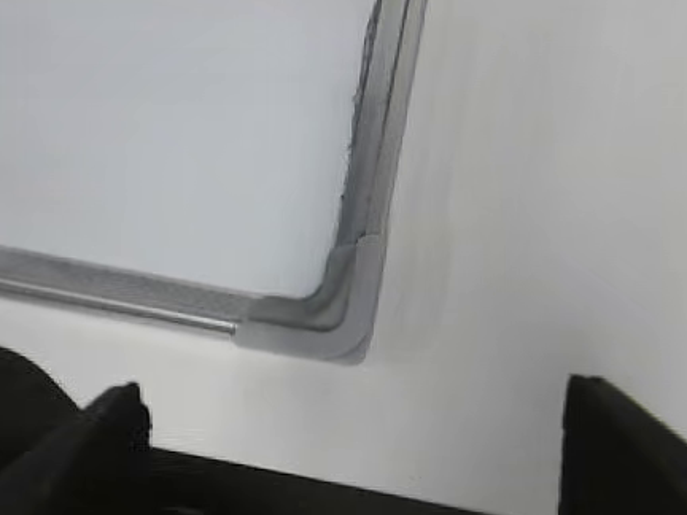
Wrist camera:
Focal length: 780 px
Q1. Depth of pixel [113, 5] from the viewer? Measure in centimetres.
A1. approx. 30.2 cm

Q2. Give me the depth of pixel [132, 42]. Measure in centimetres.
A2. approx. 29.8 cm

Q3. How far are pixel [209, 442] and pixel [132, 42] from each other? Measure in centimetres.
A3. approx. 15.1 cm

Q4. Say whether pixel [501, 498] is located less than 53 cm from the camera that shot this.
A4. yes

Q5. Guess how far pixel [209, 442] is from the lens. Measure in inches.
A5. approx. 10.5 in

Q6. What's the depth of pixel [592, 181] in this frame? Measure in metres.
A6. approx. 0.290 m

